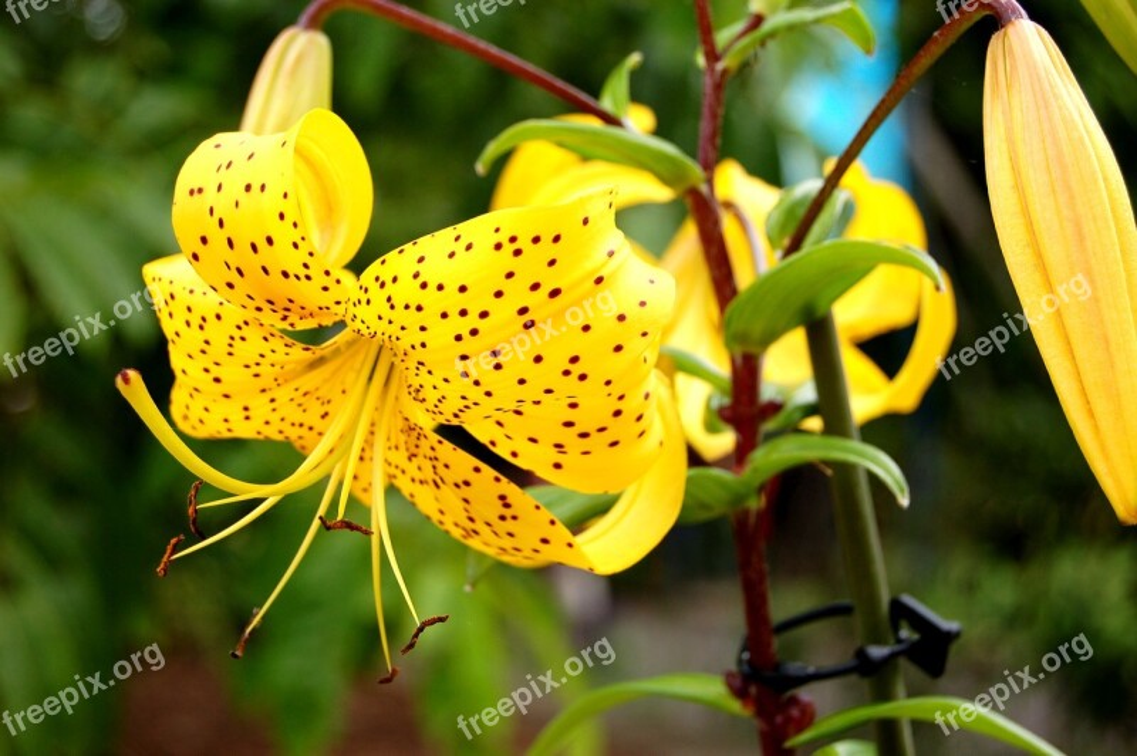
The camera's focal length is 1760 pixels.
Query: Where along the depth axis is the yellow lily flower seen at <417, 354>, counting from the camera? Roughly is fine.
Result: 31cm
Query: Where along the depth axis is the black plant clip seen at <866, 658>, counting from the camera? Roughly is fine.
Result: 33cm
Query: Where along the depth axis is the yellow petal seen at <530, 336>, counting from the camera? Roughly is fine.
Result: 29cm
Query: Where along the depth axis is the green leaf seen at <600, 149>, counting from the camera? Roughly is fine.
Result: 34cm
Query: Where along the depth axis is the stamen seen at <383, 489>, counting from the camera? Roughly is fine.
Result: 34cm
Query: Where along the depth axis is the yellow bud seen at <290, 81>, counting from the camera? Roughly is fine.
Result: 35cm
